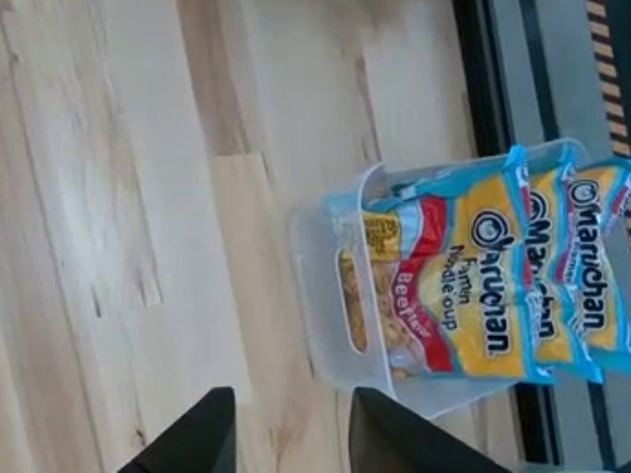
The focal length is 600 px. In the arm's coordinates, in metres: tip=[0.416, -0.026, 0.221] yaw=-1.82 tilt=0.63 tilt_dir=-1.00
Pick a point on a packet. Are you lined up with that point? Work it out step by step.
Packet: at (604, 184)
Where the gripper would land, going straight down: (67, 379)
Error right in the image ≈ 0.305 m
Error up in the image ≈ 0.122 m
Image right, in the arm's axes = (cos(yaw), sin(yaw)) = (cos(-1.82), sin(-1.82)) = (-0.247, -0.969)
Image up, in the arm's axes = (-sin(yaw), cos(yaw)) = (0.969, -0.247)
Move = error right * image right + error up * image up = 0.305 * (-0.247, -0.969) + 0.122 * (0.969, -0.247) = (0.043, -0.326) m
New position = tip + move = (0.416, -0.026) + (0.043, -0.326) = (0.459, -0.352) m
Distance to move = sqrt(0.043^2 + (-0.326)^2) = 0.329 m
Lined up (within 0.02 m)? 0.329 >= 0.02, so no
